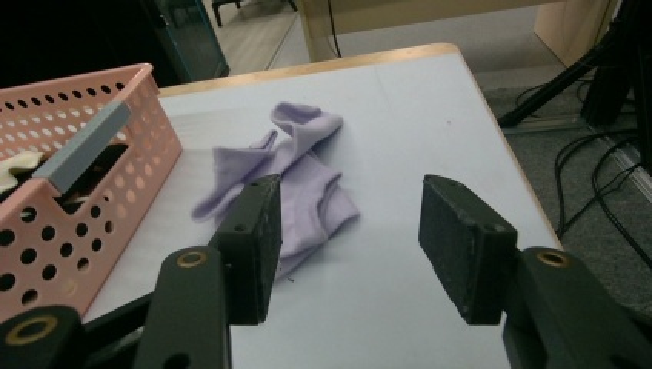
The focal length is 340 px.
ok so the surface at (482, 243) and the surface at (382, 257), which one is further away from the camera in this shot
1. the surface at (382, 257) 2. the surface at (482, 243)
1
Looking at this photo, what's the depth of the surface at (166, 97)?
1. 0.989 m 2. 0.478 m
2
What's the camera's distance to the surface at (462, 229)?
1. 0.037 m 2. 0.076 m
2
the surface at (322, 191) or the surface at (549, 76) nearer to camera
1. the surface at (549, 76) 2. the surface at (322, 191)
2
